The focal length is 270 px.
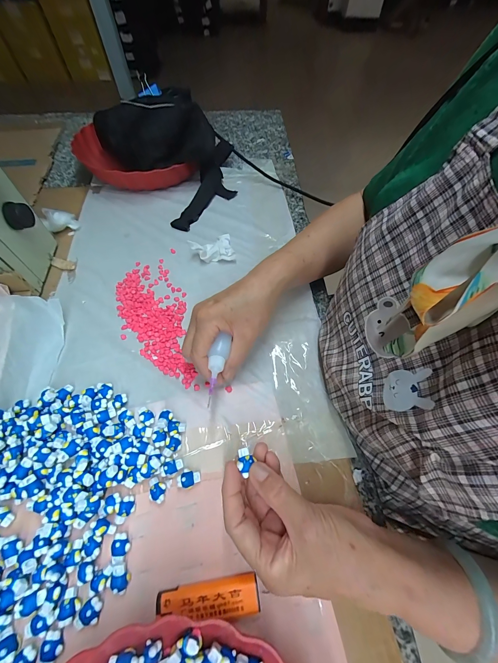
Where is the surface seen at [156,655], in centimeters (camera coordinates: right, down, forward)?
(-6.7, 23.5, 19.4)

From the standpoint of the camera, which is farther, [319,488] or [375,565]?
[319,488]

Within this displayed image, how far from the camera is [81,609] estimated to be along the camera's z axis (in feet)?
0.696

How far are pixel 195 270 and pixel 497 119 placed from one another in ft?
1.093

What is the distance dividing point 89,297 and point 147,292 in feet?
0.269

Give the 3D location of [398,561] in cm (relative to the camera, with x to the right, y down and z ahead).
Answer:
(9.9, 15.3, 17.7)

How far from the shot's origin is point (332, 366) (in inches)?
10.82

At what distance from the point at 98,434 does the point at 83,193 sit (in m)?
0.491

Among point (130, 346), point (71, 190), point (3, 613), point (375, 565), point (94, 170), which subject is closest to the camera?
point (375, 565)

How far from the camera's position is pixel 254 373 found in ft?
1.044

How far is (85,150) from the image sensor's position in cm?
52.8

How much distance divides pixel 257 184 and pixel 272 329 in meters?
0.332

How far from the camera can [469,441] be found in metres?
0.160

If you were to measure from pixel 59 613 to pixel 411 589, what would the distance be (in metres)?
0.260

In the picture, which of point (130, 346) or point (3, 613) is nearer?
point (3, 613)

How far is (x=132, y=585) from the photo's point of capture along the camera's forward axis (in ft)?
0.732

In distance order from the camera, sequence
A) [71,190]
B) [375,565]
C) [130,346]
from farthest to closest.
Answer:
[71,190] > [130,346] > [375,565]

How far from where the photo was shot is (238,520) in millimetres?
200

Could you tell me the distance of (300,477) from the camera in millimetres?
263

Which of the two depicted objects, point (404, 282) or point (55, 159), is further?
point (55, 159)

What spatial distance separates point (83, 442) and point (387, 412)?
0.930 ft

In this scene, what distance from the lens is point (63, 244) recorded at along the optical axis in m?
0.451

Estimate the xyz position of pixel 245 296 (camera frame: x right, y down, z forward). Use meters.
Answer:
(-0.003, -0.036, 0.271)
